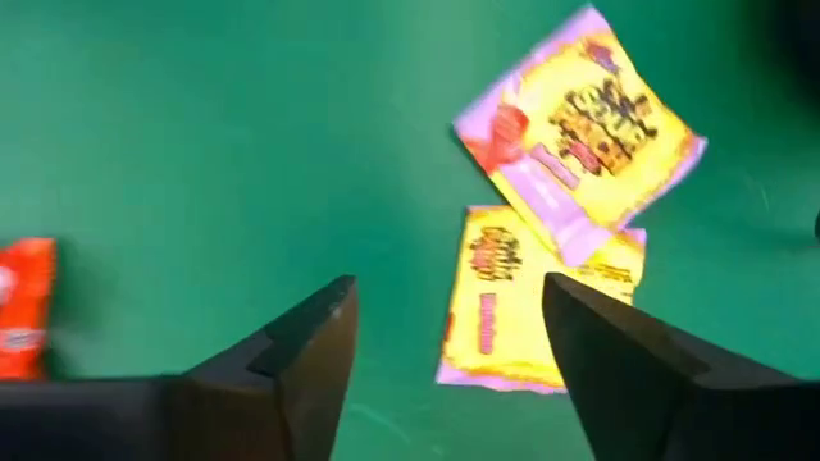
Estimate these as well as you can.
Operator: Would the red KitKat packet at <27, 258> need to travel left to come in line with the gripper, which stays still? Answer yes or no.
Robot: No.
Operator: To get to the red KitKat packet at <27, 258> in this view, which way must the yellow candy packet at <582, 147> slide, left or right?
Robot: Left.
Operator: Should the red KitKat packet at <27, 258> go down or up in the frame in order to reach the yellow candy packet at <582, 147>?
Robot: Up.
